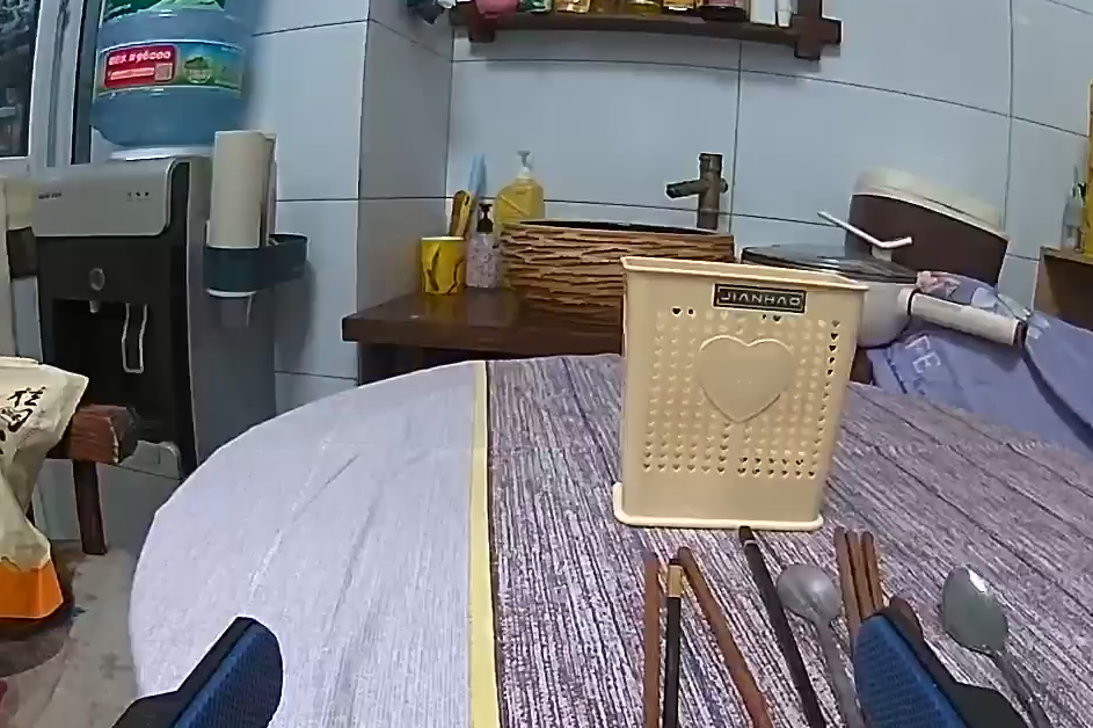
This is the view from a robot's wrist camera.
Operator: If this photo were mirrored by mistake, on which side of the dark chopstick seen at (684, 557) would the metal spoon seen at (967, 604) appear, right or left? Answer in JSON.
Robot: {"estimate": "left"}
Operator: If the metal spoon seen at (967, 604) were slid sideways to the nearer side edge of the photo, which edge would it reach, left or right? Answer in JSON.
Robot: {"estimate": "right"}
